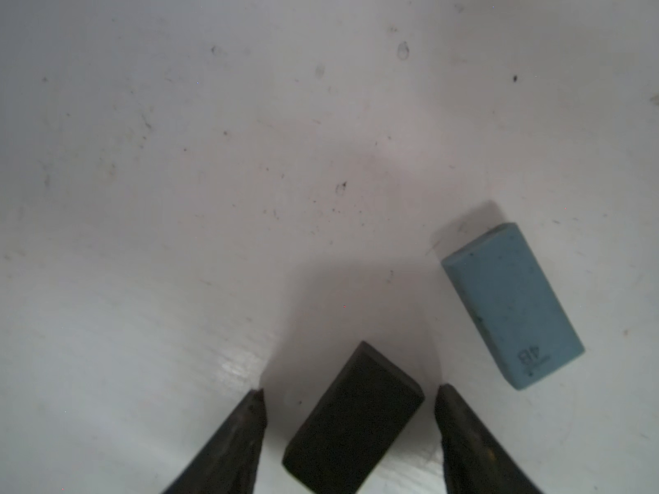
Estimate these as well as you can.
| move to the blue eraser at (493, 270) in tool frame | Right by 5 cm / up by 4 cm / forward by 1 cm |
| the dark eraser at (369, 404) distance (gripper tips) | 1 cm |
